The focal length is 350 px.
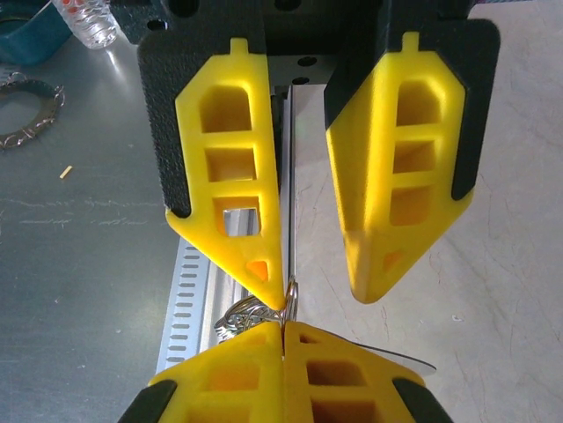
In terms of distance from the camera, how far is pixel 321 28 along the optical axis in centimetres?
9.7

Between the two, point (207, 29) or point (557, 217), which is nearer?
point (207, 29)

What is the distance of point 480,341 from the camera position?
334 mm

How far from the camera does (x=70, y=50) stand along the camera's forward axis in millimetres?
595

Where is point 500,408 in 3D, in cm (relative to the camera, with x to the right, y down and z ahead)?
(20.1, 17.6, 30.8)

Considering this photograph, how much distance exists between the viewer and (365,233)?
0.300 ft

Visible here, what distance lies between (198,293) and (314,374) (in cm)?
32.7

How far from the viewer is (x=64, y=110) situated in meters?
0.528

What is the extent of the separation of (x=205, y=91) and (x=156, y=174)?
1.349 ft

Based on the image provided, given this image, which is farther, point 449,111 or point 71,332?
point 71,332

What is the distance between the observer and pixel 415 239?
3.50 inches

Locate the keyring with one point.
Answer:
(242, 313)

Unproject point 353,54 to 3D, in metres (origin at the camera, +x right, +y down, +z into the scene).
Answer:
(0.021, -0.044, 0.096)

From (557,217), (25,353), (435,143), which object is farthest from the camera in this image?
(557,217)

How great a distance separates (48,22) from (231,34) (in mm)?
662

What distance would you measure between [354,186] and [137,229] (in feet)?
1.234

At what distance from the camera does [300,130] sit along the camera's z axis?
0.476 meters

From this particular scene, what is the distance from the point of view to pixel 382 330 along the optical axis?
0.347 metres
